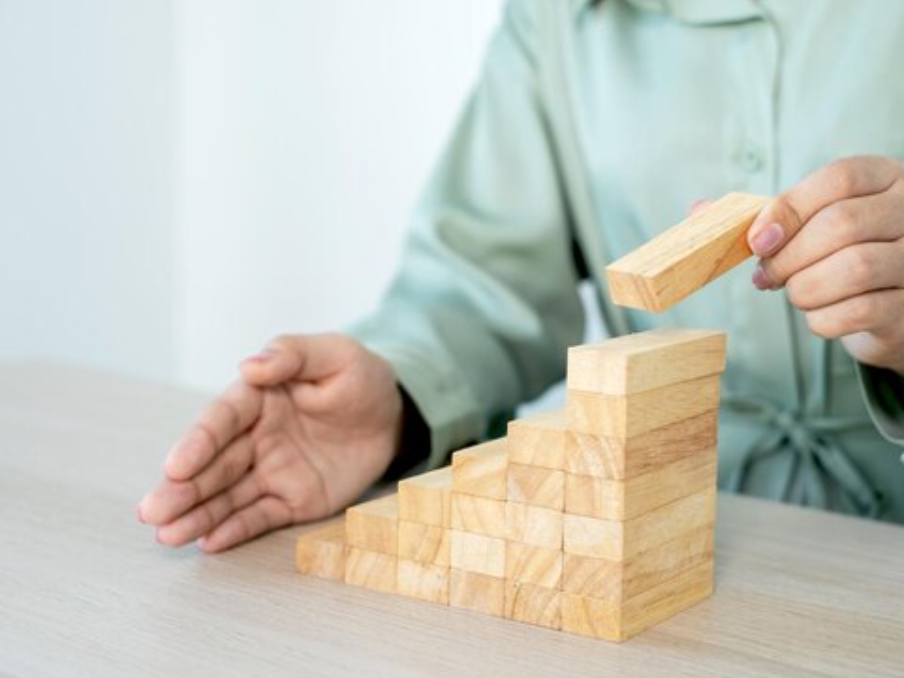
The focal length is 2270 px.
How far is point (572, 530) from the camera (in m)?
0.903
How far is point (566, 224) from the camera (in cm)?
133.6
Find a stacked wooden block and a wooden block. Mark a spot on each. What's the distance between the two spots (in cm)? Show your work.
Stacked wooden block: at (562, 504), depth ≈ 90.3 cm
Wooden block: at (685, 256), depth ≈ 89.0 cm
Gap across the image ≈ 10.9 cm
Depth gap = 90.3 - 89.0 = 1.3 cm
Straight-line distance = √(gap across the image² + depth gap²) = √(10.9² + 1.3²) = 11.0 cm
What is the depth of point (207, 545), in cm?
100.5
